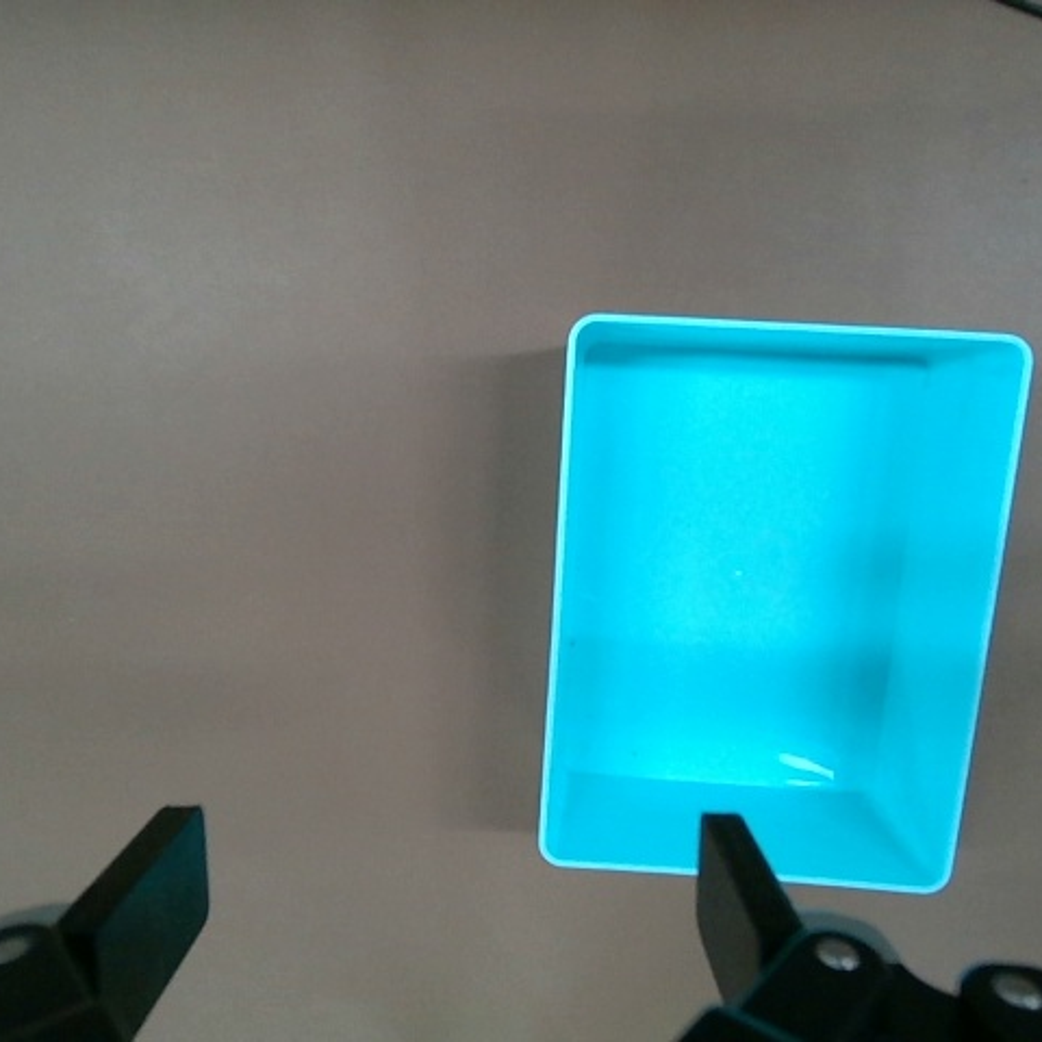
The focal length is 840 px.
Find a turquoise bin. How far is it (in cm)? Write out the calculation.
Position in the image: (786, 493)
Edge pixels: (556, 589), (993, 614)
Apparent span = √((993 − 556)² + (614 − 589)²) = 438 px
Real span ≈ 25.9 cm
Distance from the camera = focal length × real span / apparent span = 840 × 25.9 / 438 = 49.7 cm
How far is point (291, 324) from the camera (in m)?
0.547
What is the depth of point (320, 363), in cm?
55.0
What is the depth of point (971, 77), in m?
0.496
